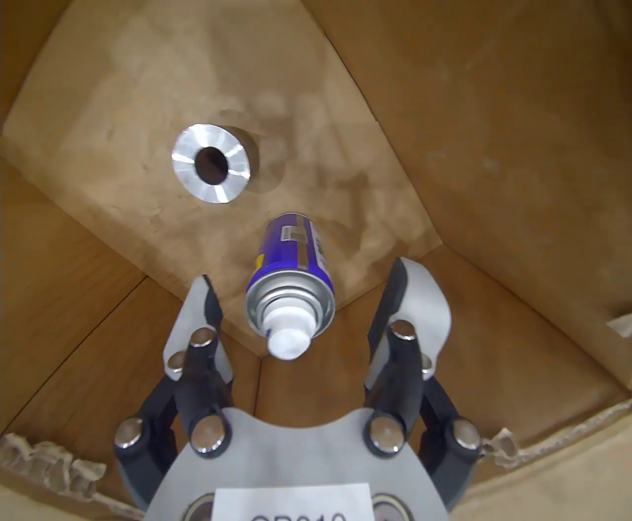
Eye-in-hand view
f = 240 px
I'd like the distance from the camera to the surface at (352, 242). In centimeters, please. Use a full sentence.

Relative to the camera, the surface at (352, 242) sits at a depth of 20.5 cm.

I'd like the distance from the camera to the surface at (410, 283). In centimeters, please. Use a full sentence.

Relative to the camera, the surface at (410, 283) sits at a depth of 8.8 cm.

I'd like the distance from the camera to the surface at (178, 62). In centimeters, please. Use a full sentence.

Relative to the camera, the surface at (178, 62) sits at a depth of 13.6 cm.

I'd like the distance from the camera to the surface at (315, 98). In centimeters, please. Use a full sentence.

Relative to the camera, the surface at (315, 98) sits at a depth of 15.1 cm.

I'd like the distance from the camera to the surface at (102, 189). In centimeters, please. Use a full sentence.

Relative to the camera, the surface at (102, 189) sits at a depth of 17.0 cm.

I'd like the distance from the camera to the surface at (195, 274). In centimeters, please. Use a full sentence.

Relative to the camera, the surface at (195, 274) sits at a depth of 21.2 cm.

